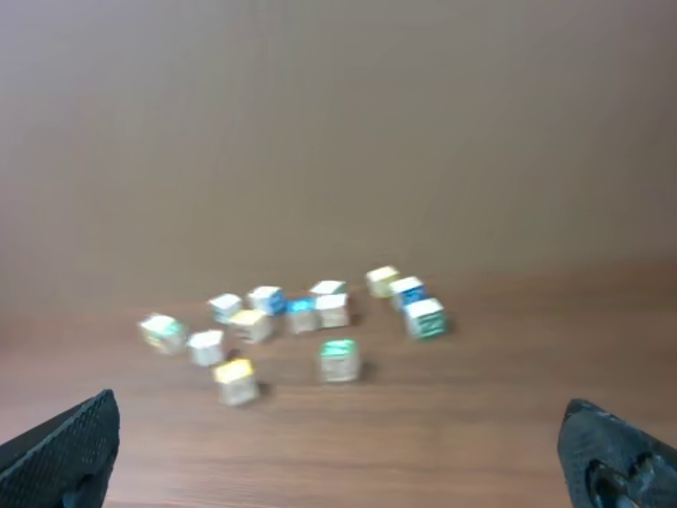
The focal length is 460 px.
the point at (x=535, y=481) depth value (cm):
31.0
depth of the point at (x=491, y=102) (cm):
54.3
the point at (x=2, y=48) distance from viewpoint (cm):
64.1
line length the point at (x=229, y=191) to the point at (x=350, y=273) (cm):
21.2
